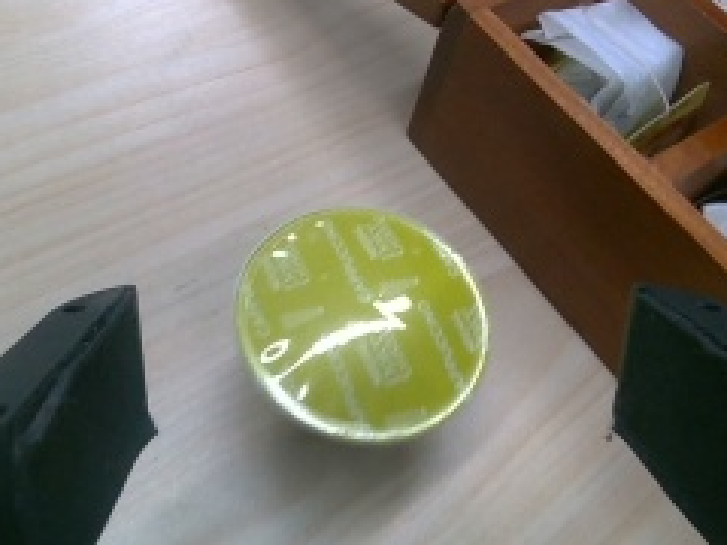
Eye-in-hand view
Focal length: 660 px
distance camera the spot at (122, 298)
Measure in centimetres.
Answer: 9.0
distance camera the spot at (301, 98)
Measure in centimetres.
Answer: 21.0
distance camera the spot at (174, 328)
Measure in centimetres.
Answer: 16.3
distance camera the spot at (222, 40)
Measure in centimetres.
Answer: 21.7
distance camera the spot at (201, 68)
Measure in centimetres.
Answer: 21.0
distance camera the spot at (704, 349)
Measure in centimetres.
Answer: 8.1
